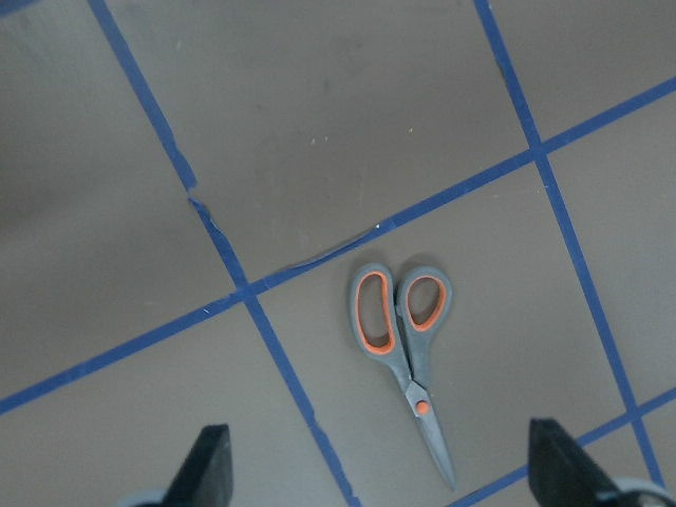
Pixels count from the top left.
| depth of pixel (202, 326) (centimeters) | 35.4 |
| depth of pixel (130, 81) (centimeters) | 32.6 |
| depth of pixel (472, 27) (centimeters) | 34.6 |
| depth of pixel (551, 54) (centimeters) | 35.5 |
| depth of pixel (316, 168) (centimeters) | 34.7 |
